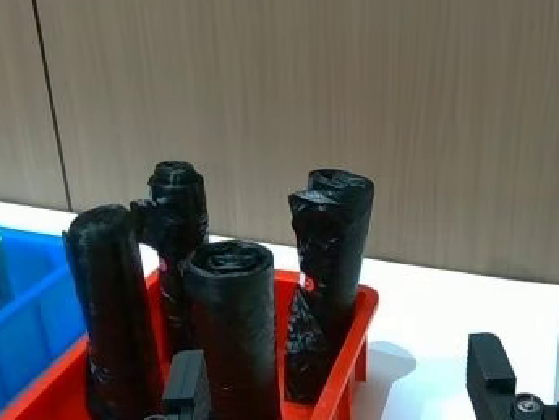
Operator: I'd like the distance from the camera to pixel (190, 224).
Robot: 462 mm
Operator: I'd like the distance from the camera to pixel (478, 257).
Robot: 616 mm
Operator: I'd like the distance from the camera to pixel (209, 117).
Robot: 662 mm
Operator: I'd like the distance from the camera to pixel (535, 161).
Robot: 555 mm
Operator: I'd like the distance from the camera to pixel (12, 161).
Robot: 787 mm
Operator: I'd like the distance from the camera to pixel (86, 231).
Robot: 376 mm
